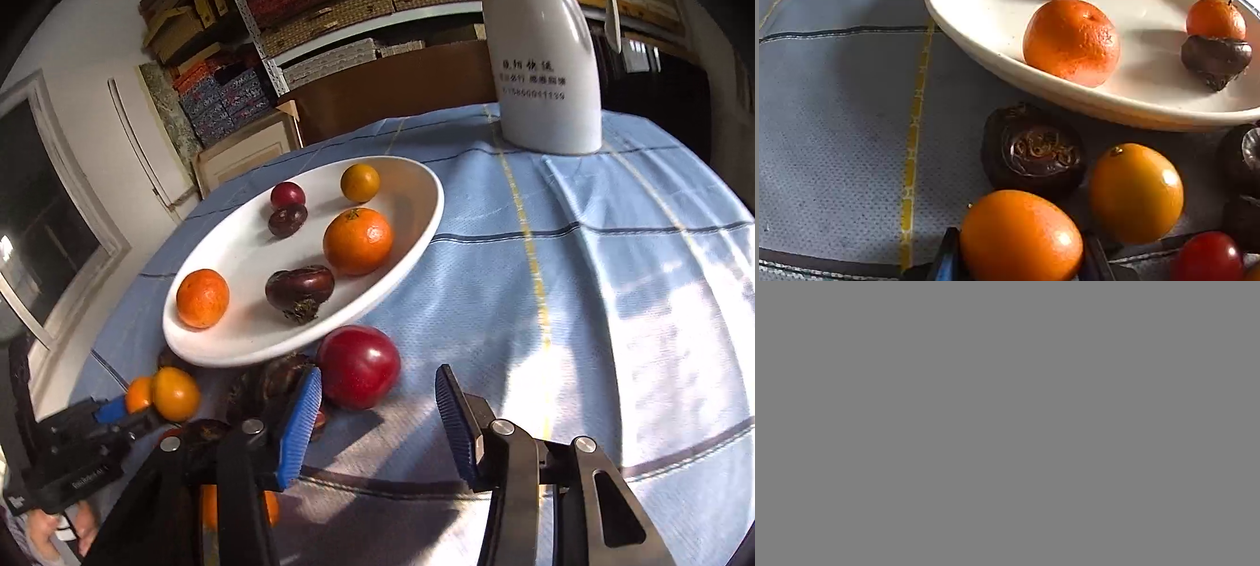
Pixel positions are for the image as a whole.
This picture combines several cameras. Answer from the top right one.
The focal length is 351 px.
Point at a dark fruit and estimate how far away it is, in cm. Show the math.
Position in the image: (1033, 151)
Endpoints: (982, 139), (1084, 162)
Size in pixels = √((1084 − 982)² + (162 − 139)²) = 105 px
Real size ≈ 4.2 cm
Distance = focal length × real size / size in pixels = 351 × 4.2 / 105 = 14.0 cm
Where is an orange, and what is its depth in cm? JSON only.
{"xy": [1022, 248], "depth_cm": 9.7}
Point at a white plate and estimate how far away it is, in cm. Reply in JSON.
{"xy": [979, 6], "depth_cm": 22.6}
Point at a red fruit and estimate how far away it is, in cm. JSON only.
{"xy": [1207, 271], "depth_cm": 10.6}
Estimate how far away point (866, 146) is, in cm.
15.6
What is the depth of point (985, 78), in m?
0.191
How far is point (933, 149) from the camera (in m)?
0.158
